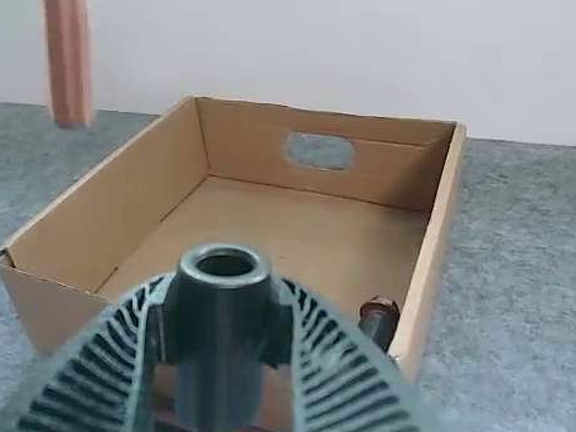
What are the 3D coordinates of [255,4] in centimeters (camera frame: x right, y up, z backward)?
(-2.5, 16.4, -43.2)

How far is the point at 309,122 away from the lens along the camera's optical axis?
0.366 metres

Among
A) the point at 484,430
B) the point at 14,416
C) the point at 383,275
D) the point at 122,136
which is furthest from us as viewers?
the point at 122,136

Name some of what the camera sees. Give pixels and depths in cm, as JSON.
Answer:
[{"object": "box", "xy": [141, 214], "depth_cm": 34.7}]

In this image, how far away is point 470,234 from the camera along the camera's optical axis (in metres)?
0.354

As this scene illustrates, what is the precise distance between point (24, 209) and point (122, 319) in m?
0.331

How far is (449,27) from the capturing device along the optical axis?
15.85 inches

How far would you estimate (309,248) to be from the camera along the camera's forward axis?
350 millimetres

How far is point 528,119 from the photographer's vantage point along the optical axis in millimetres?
427

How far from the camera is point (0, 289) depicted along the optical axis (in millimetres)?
335

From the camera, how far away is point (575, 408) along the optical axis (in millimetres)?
252

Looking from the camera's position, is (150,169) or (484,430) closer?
(484,430)

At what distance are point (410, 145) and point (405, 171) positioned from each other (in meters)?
0.019

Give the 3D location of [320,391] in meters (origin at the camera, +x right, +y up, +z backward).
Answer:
(0.005, -0.027, -0.092)

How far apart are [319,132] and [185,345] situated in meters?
0.267

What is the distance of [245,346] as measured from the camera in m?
0.115

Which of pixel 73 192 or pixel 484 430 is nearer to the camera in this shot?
pixel 484 430

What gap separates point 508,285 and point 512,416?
0.084m
